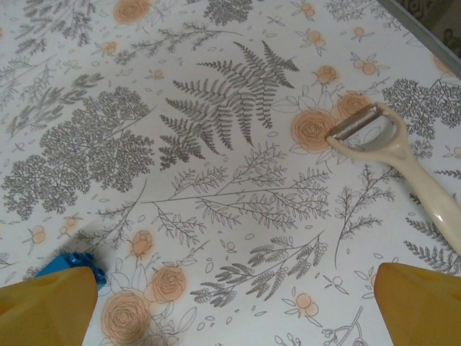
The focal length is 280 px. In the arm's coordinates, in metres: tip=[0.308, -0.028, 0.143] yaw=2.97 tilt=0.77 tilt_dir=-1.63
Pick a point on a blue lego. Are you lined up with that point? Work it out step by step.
Blue lego: at (66, 261)
Spot straight below the gripper: (254, 273)
Gap right in the image ≈ -0.133 m
Gap up in the image ≈ 0.010 m
Image right, in the arm's axes = (cos(yaw), sin(yaw)) = (cos(2.97), sin(2.97)) = (-0.985, 0.171)
Image up, in the arm's axes = (-sin(yaw), cos(yaw)) = (-0.171, -0.985)
Move = gap right × image right + gap up × image up = -0.133 × (-0.985, 0.171) + 0.010 × (-0.171, -0.985) = (0.129, -0.033) m
Goal = tip + move = (0.308, -0.028) + (0.129, -0.033) = (0.437, -0.061) m
Distance to move = √(0.129² + (-0.033)²) = 0.133 m
Lined up (within 0.02 m)? 0.133 ≥ 0.02, so no
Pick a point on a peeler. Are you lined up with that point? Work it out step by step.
Peeler: at (442, 208)
Spot straight below the gripper: (254, 273)
Gap right in the image ≈ 0.138 m
Gap up in the image ≈ 0.041 m
Image right, in the arm's axes = (cos(yaw), sin(yaw)) = (cos(2.97), sin(2.97)) = (-0.985, 0.171)
Image up, in the arm's axes = (-sin(yaw), cos(yaw)) = (-0.171, -0.985)
Move = gap right × image right + gap up × image up = 0.138 × (-0.985, 0.171) + 0.041 × (-0.171, -0.985) = (-0.143, -0.017) m
Goal = tip + move = (0.308, -0.028) + (-0.143, -0.017) = (0.165, -0.045) m
Distance to move = √((-0.143)² + (-0.017)²) = 0.144 m
Lined up (within 0.02 m)? 0.144 ≥ 0.02, so no
